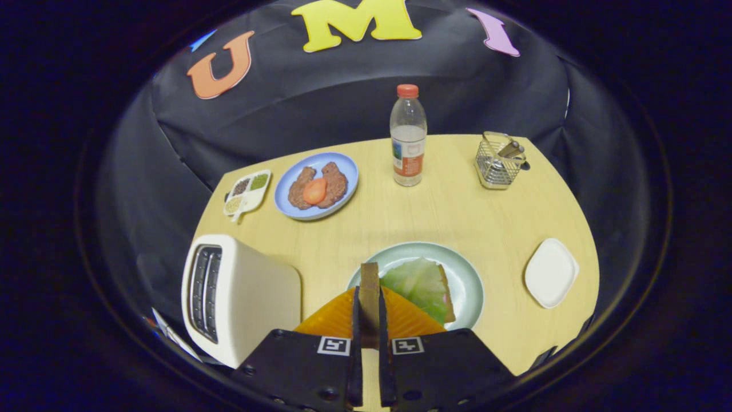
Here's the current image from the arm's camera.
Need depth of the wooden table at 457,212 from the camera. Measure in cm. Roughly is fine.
Approximately 33 cm.

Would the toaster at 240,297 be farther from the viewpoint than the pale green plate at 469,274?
No

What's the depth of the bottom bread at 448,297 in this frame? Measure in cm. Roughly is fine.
I'd say 21 cm.

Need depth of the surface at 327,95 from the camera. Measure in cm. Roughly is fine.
Approximately 47 cm.

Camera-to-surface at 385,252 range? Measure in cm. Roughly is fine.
Roughly 27 cm.

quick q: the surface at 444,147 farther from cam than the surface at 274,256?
Yes

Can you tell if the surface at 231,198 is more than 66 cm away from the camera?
No

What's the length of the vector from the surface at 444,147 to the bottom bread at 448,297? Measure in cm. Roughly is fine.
They're about 43 cm apart.

